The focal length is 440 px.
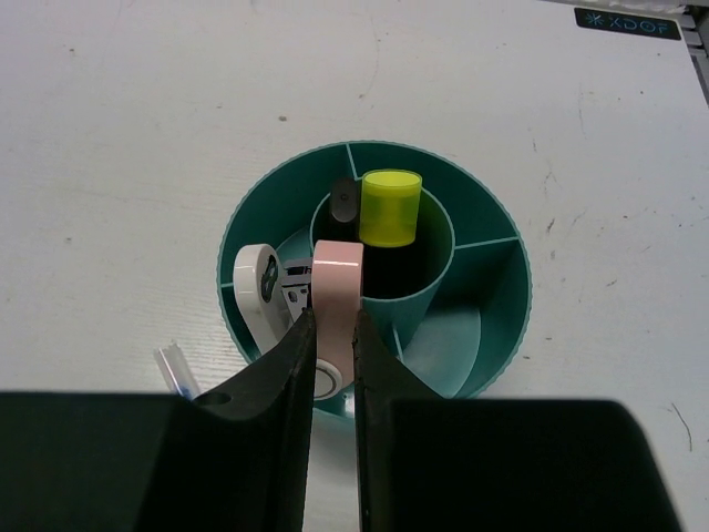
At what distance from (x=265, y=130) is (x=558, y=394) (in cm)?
29.7

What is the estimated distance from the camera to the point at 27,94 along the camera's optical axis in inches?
14.25

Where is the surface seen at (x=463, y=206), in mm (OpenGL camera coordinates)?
(62, 38, -248)

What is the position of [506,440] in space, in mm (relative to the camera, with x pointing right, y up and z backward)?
(11, -12, -32)

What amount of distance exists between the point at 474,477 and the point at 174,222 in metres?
0.32

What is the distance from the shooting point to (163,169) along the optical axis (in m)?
0.34

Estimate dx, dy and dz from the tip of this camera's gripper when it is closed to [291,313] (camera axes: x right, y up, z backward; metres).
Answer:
(-0.017, 0.002, -0.010)

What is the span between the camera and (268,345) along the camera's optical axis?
0.511 feet

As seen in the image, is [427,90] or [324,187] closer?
[324,187]

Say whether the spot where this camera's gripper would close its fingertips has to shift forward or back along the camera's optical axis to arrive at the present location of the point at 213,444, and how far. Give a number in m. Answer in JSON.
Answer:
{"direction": "back", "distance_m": 0.104}

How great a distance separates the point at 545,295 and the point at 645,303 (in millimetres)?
74

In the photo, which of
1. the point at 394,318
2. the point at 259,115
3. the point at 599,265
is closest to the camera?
the point at 394,318

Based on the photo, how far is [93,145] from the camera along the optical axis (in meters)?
0.34

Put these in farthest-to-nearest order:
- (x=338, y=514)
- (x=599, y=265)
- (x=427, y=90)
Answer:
(x=427, y=90) → (x=599, y=265) → (x=338, y=514)

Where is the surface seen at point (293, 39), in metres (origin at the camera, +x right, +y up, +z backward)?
(-0.059, 0.222, -0.411)

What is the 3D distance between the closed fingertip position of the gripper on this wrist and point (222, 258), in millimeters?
80

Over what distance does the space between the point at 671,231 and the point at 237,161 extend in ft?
1.15

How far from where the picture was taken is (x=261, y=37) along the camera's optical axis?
1.344ft

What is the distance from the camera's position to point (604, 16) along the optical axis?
17.95 inches

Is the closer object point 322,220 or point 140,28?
point 322,220

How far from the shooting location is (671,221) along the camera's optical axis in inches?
13.54

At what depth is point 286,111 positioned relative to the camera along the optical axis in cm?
37.1

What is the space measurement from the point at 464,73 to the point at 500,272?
25.2 cm

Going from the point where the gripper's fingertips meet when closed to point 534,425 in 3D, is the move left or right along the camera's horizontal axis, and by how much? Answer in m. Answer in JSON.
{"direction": "right", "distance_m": 0.020}

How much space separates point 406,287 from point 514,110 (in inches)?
10.23

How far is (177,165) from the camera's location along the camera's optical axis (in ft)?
1.11

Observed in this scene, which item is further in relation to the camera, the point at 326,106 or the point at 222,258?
the point at 326,106
